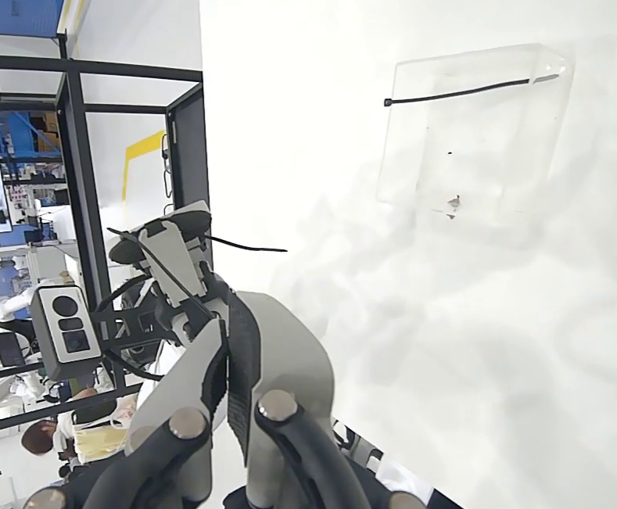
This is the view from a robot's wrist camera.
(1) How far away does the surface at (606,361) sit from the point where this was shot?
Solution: 23.9 centimeters.
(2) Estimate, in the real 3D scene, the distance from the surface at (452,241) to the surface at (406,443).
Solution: 19.9 centimeters.
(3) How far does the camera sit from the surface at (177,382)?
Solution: 8.8 centimeters.
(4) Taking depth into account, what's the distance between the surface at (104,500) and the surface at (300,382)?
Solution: 4.7 centimeters.
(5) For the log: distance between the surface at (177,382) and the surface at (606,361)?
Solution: 25.8 centimeters.
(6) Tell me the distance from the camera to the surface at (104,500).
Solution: 5.7 centimeters.
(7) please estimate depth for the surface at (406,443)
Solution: 36.4 centimeters.
